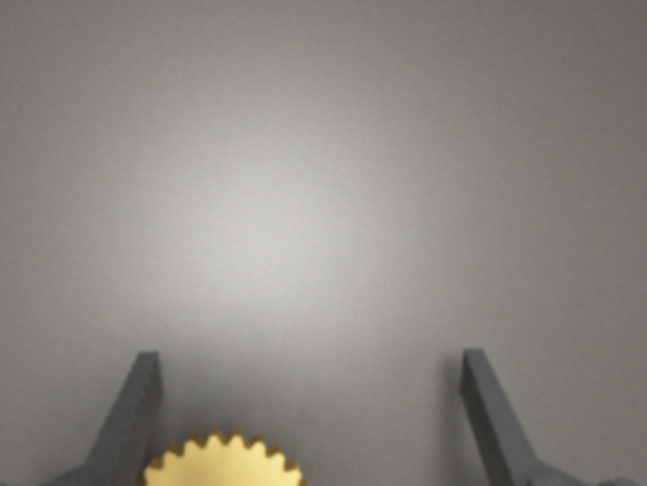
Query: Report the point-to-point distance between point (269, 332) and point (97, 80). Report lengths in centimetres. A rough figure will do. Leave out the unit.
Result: 9
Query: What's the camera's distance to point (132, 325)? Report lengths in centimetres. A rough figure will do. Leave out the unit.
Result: 19
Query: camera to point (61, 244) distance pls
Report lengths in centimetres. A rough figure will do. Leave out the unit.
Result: 19
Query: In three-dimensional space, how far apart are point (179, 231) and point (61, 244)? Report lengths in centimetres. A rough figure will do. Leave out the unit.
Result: 3
